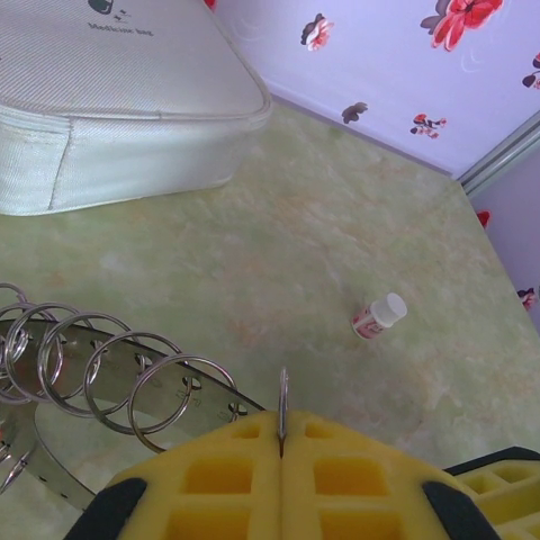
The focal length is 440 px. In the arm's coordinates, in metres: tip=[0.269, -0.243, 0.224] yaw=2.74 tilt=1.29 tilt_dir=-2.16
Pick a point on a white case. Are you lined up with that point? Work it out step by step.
White case: at (63, 101)
Going straight down, the gripper lands: below the picture
Offset right in the picture ≈ -0.090 m
Offset up in the picture ≈ 0.209 m
Picture right, in the arm's axes = (cos(yaw), sin(yaw)) = (cos(2.74), sin(2.74)) = (-0.920, 0.391)
Picture up, in the arm's axes = (-sin(yaw), cos(yaw)) = (-0.391, -0.920)
Move = offset right * picture right + offset up * picture up = -0.090 * (-0.920, 0.391) + 0.209 * (-0.391, -0.920) = (0.001, -0.227) m
Target = tip + move = (0.269, -0.243) + (0.001, -0.227) = (0.270, -0.470) m
Length of the move = sqrt(0.001^2 + (-0.227)^2) = 0.227 m
Lined up (within 0.02 m)? 0.227 >= 0.02, so no
